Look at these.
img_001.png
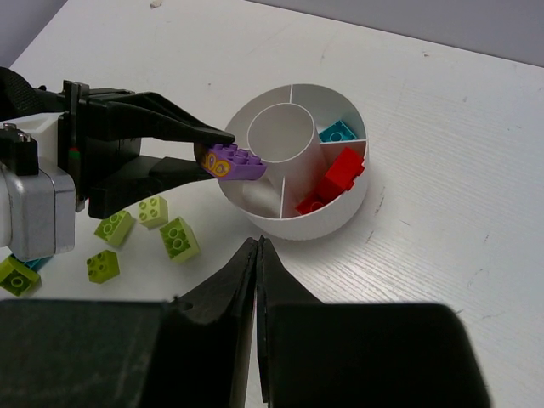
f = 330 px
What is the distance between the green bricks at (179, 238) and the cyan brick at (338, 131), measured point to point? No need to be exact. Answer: I get 0.22 m.
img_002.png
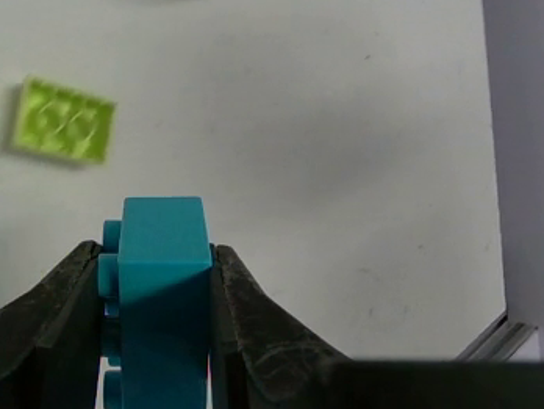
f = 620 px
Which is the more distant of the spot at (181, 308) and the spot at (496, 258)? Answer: That would be the spot at (496, 258).
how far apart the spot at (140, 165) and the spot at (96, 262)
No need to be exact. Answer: Estimated: 0.21 m.
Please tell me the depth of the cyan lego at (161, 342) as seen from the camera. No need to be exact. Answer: I'd say 0.13 m.
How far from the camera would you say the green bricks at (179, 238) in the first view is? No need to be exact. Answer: Its depth is about 0.40 m.
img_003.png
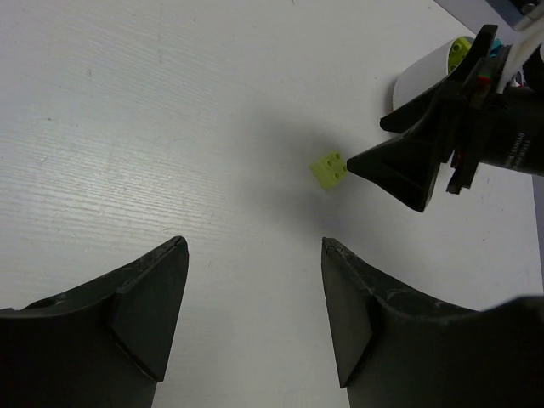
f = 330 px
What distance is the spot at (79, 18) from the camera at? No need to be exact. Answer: 0.28 m or so.
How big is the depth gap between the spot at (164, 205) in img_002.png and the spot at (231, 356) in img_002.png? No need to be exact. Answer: My estimate is 0.06 m.
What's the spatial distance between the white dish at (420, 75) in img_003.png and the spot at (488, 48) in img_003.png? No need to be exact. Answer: Around 0.16 m.
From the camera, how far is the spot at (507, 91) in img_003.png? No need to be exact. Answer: The depth is 0.22 m.
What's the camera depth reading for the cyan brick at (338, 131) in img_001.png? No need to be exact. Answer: It's about 0.37 m away.
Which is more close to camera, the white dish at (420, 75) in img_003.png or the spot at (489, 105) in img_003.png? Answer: The spot at (489, 105) in img_003.png, by the look of it.
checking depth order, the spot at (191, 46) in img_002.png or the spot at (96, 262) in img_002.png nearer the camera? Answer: the spot at (96, 262) in img_002.png
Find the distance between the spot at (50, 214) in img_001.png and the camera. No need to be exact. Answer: Roughly 0.16 m.
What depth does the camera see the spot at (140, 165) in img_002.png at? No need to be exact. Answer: 0.33 m from the camera.
